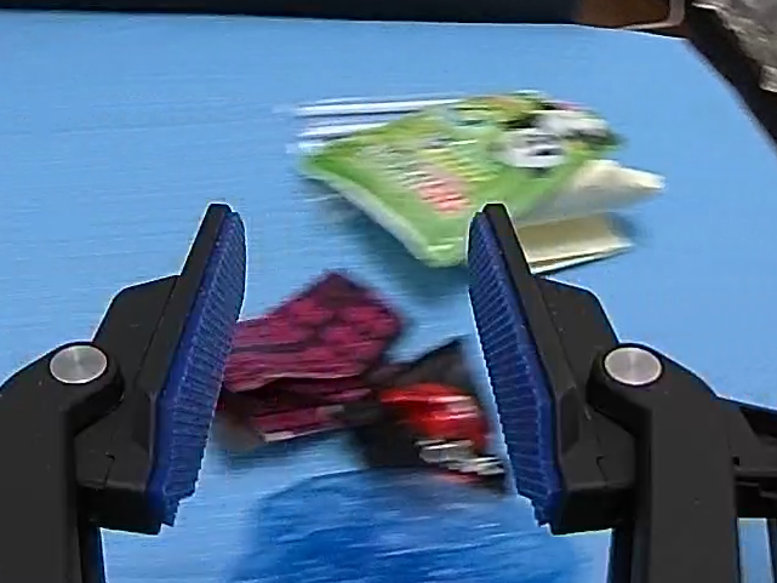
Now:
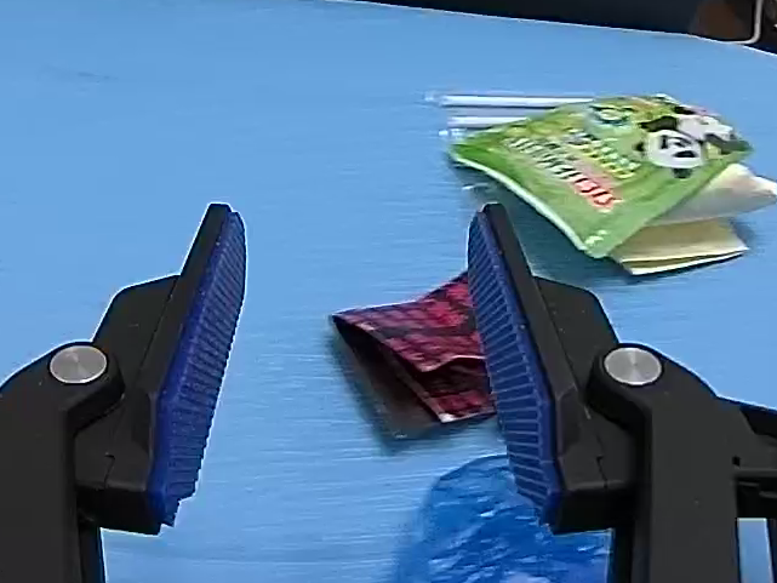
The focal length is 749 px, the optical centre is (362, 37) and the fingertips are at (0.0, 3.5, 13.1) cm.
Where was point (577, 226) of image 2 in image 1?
[427, 233]
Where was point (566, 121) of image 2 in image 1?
[423, 125]
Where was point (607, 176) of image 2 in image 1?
[464, 180]
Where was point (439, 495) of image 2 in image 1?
[260, 515]
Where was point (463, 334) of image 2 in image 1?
[296, 351]
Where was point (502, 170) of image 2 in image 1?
[355, 179]
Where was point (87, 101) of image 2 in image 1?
out of view
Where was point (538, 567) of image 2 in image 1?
out of view
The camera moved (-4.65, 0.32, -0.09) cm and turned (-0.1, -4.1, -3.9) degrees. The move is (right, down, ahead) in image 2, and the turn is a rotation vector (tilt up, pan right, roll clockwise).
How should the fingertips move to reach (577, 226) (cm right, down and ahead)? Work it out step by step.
Same point in image 1: (427, 233)
Lens distortion: too large to triangulate
Depth by eye ~ 28.7 cm
Right of the camera ~ 8.7 cm
Down from the camera ~ 7.6 cm
From the fingertips = (right, down, depth) - fingertips = (8.7, 7.6, 28.7) - (0.0, 3.5, 13.1) = (8.7, 4.1, 15.6) cm
Would the fingertips close on that exact spot? no
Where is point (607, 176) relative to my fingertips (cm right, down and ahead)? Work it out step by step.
Same point in image 1: (464, 180)
Lens distortion: too large to triangulate
Depth by eye ~ 31.4 cm
Right of the camera ~ 10.8 cm
Down from the camera ~ 6.1 cm
From the fingertips = (right, down, depth) - fingertips = (10.8, 6.1, 31.4) - (0.0, 3.5, 13.1) = (10.8, 2.6, 18.3) cm
Would the fingertips close on that exact spot? no
